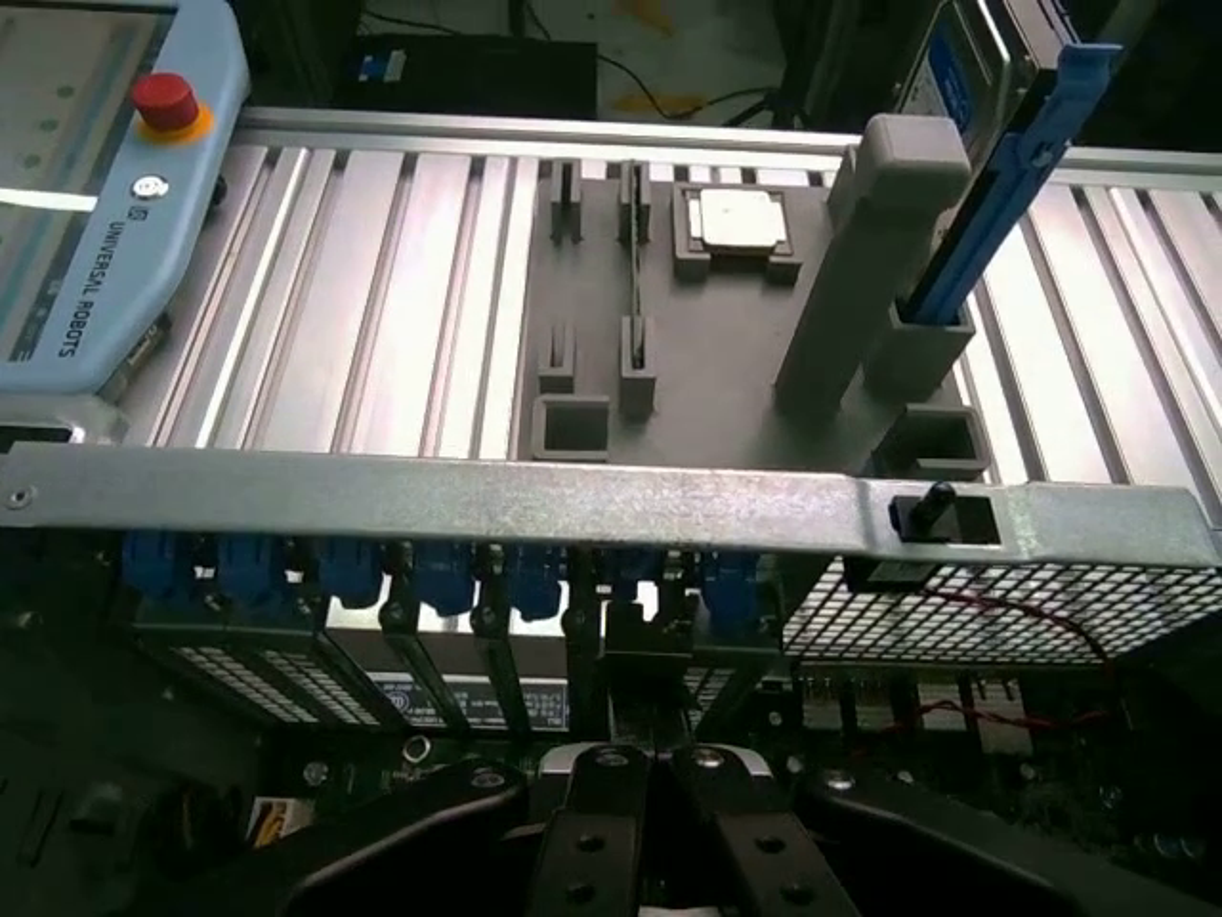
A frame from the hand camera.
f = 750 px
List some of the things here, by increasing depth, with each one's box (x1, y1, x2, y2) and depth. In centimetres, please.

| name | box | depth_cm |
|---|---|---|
| blue plastic clip | [120, 531, 195, 604] | 15.8 |
| blue plastic clip | [218, 535, 288, 609] | 15.9 |
| blue plastic clip | [412, 543, 475, 617] | 15.9 |
| blue plastic clip | [506, 546, 561, 621] | 15.9 |
| blue plastic clip | [319, 539, 382, 608] | 15.9 |
| blue plastic clip | [701, 552, 758, 638] | 16.1 |
| blue plastic clip | [609, 548, 661, 602] | 16.8 |
| metal mesh panel | [172, 646, 319, 724] | 18.5 |
| metal mesh panel | [262, 650, 378, 726] | 19.0 |
| metal mesh panel | [685, 667, 733, 726] | 19.2 |
| metal mesh panel | [785, 560, 1222, 665] | 19.7 |
| blue plastic clip | [903, 44, 1121, 327] | 26.5 |
| white square chip | [691, 189, 787, 252] | 39.5 |
| black box | [336, 34, 598, 120] | 117.9 |

